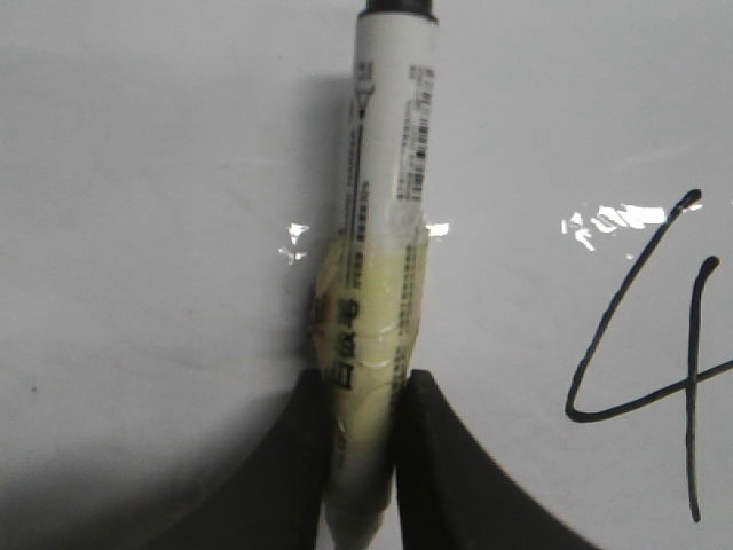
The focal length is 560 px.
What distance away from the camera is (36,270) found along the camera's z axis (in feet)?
0.403

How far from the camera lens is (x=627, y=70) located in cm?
14.8

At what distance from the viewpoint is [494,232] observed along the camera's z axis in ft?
0.468

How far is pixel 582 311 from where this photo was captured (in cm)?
15.0

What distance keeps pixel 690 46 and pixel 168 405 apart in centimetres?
16.1

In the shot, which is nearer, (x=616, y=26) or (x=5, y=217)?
(x=5, y=217)

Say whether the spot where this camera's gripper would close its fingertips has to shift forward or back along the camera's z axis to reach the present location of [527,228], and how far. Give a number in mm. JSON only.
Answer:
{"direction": "forward", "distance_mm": 28}

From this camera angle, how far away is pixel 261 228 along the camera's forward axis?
0.433ft

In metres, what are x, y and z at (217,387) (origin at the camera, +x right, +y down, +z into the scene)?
(-0.035, 0.032, 0.133)

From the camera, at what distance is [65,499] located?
5.05 inches

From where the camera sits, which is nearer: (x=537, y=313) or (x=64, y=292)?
(x=64, y=292)

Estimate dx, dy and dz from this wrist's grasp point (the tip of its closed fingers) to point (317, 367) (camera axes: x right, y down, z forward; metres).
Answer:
(-0.011, -0.006, 0.018)

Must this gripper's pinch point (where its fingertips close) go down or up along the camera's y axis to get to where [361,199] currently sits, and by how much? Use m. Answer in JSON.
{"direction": "up", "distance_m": 0.042}

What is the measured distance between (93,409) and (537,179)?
119 mm

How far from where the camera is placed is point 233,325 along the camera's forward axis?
0.132 m

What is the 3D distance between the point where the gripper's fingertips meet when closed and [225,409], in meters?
0.038

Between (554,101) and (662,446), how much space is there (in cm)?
9.8

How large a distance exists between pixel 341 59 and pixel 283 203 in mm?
37

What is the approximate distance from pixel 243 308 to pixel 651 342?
0.357 feet

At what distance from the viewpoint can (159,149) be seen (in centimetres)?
12.6

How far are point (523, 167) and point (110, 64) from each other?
0.324 feet

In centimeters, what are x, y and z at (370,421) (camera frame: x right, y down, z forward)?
(0.1, 3.1, 10.3)

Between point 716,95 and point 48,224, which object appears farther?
point 716,95

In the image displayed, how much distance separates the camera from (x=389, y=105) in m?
0.095

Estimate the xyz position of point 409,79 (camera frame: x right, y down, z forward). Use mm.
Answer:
(7, -29, 95)
